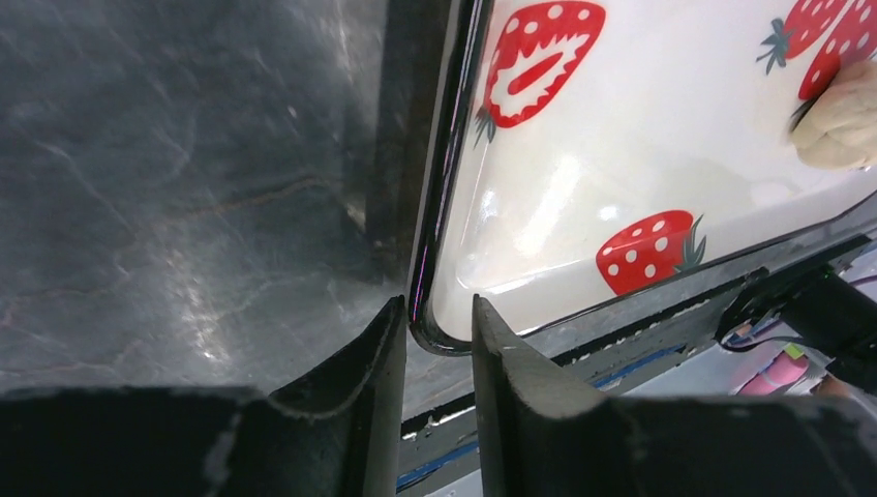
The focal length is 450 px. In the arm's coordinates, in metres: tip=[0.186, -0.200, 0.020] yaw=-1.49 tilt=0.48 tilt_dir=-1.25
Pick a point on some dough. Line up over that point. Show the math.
Dough: at (836, 132)
Spot straight below the gripper: (437, 302)
Gap right in the image: about 0.190 m
Gap up in the image: about 0.019 m
Image right, in the arm's axes = (cos(yaw), sin(yaw)) = (cos(-1.49), sin(-1.49)) = (0.081, -0.997)
Image up, in the arm's axes = (-sin(yaw), cos(yaw)) = (0.997, 0.081)
Move = gap right * image right + gap up * image up = 0.190 * (0.081, -0.997) + 0.019 * (0.997, 0.081) = (0.034, -0.188) m
Target = tip + move = (0.186, -0.200) + (0.034, -0.188) = (0.220, -0.388) m
Length of the move = sqrt(0.034^2 + (-0.188)^2) = 0.191 m
Lined up to begin with (within 0.02 m)? 0.191 >= 0.02, so no
